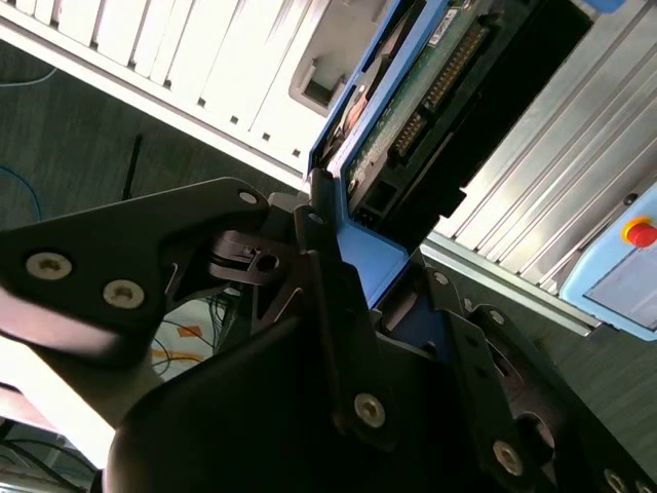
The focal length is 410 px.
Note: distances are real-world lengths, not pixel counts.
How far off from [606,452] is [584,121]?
484 millimetres

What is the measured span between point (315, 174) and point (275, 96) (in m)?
0.33

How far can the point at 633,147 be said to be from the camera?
0.48 meters

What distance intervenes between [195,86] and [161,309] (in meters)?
0.43

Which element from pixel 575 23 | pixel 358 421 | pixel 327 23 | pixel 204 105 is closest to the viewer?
pixel 358 421

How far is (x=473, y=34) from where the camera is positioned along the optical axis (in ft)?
0.36

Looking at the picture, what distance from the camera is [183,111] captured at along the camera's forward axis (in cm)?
46.4

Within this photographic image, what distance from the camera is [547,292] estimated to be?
0.59m

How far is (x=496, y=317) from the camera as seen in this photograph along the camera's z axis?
0.12 m

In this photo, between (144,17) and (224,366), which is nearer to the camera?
(224,366)

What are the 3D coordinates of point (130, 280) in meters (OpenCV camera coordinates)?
(-0.035, 0.007, 0.072)

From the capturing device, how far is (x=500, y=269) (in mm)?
571

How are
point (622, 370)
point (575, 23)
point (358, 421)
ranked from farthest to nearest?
point (622, 370) → point (575, 23) → point (358, 421)

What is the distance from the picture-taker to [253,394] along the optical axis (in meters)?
0.07

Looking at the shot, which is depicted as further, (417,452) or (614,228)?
(614,228)

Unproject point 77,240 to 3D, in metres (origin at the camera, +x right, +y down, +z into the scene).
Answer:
(-0.046, -0.001, 0.074)

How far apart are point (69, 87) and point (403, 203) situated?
141.9cm

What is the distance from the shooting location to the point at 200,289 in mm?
104

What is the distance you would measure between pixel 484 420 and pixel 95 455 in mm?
68

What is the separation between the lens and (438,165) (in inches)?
4.89

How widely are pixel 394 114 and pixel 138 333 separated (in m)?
0.11

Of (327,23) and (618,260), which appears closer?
(327,23)

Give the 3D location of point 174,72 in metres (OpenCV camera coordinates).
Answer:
(-0.167, -0.186, 0.437)
